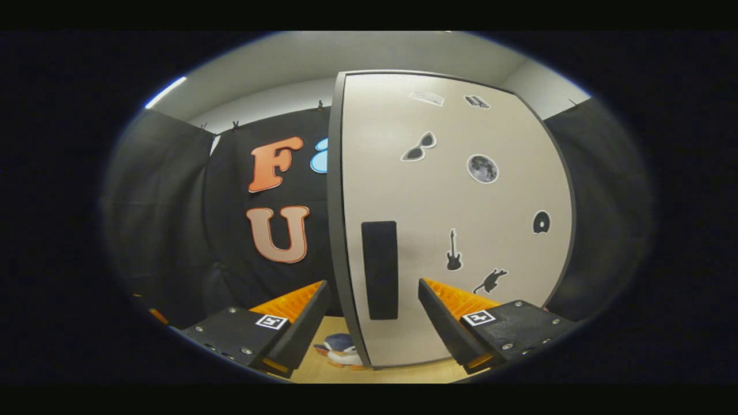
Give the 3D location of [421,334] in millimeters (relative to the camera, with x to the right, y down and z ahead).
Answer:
(75, 200, 201)

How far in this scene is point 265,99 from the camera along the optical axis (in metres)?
1.17

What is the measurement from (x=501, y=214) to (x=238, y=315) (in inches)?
11.31

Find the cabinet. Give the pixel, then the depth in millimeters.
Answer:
(455, 190), 205 millimeters

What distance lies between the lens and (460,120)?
21.7 centimetres

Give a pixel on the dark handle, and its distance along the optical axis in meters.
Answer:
[379, 270], 0.198 meters

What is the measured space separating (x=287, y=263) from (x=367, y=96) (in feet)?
2.76

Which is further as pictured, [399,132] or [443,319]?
[399,132]

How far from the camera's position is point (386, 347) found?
206 mm

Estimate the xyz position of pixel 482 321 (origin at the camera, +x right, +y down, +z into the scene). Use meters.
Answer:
(0.054, 0.060, 0.060)

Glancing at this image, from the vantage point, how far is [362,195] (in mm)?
208

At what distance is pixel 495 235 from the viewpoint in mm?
198

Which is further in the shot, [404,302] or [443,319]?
[404,302]

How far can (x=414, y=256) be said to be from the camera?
20.1cm

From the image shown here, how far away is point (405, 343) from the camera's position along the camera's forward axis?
203 mm

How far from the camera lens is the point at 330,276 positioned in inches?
31.23

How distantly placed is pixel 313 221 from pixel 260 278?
49.2 cm

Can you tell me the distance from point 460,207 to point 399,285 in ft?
0.42

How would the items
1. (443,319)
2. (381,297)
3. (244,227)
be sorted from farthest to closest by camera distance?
(244,227) > (381,297) > (443,319)
